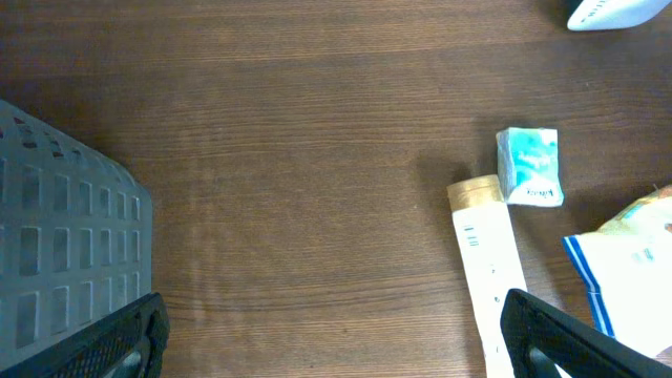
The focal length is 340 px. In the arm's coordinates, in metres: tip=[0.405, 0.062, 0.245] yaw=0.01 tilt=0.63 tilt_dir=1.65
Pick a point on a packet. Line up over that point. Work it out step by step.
Packet: at (620, 255)
Going straight down, the gripper lands at: (347, 265)
Gap right in the picture: about 0.238 m
Gap up in the picture: about 0.015 m
Picture right, in the arm's axes = (cos(yaw), sin(yaw)) = (cos(0.01), sin(0.01)) = (1.000, 0.010)
Picture up, in the arm's axes = (-sin(yaw), cos(yaw)) = (-0.010, 1.000)
Move = gap right * picture right + gap up * picture up = 0.238 * (1.000, 0.010) + 0.015 * (-0.010, 1.000) = (0.238, 0.017) m
Goal = tip + move = (0.405, 0.062) + (0.238, 0.017) = (0.643, 0.079) m
Distance to move = sqrt(0.238^2 + 0.017^2) = 0.239 m
Lined up before moving (within 0.02 m)? 0.239 >= 0.02, so no
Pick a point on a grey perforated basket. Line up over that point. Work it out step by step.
Grey perforated basket: at (76, 204)
Going straight down, the gripper lands at: (347, 265)
Gap right in the picture: about -0.177 m
Gap up in the picture: about 0.044 m
Picture right, in the arm's axes = (cos(yaw), sin(yaw)) = (cos(0.01), sin(0.01)) = (1.000, 0.010)
Picture up, in the arm's axes = (-sin(yaw), cos(yaw)) = (-0.010, 1.000)
Move = gap right * picture right + gap up * picture up = -0.177 * (1.000, 0.010) + 0.044 * (-0.010, 1.000) = (-0.177, 0.042) m
Goal = tip + move = (0.405, 0.062) + (-0.177, 0.042) = (0.228, 0.104) m
Distance to move = sqrt((-0.177)^2 + 0.042^2) = 0.182 m
Lined up before moving (within 0.02 m)? 0.182 >= 0.02, so no
